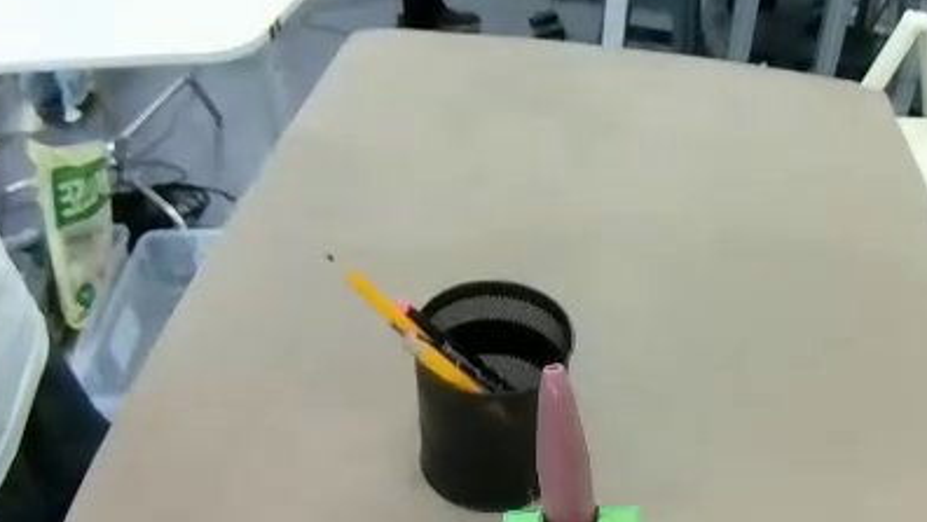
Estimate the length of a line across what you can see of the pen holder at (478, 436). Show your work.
True span ≈ 12.4 cm
Edge pixels: (483, 508), (501, 282)
Span in the image = √((501 - 483)² + (508 - 282)²) = 227 px
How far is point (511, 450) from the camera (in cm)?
43.0
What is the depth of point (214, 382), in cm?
51.4
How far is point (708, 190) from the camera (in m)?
0.710
